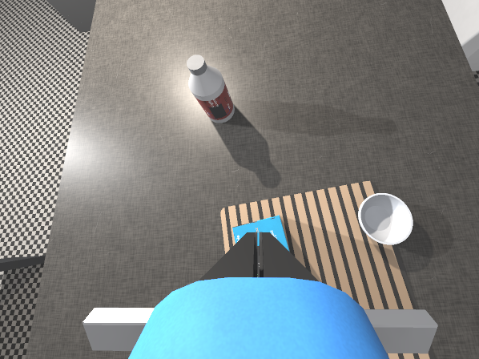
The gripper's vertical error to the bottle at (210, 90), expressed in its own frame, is 105 millimeters up.
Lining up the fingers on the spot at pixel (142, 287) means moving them 226 millimeters left and 261 millimeters down.
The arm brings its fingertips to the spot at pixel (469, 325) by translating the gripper 339 millimeters right, 259 millimeters down and 128 millimeters forward.
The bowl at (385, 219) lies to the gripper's right.
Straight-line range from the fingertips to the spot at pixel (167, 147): 403 millimeters.
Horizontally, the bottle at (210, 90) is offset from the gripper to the left.
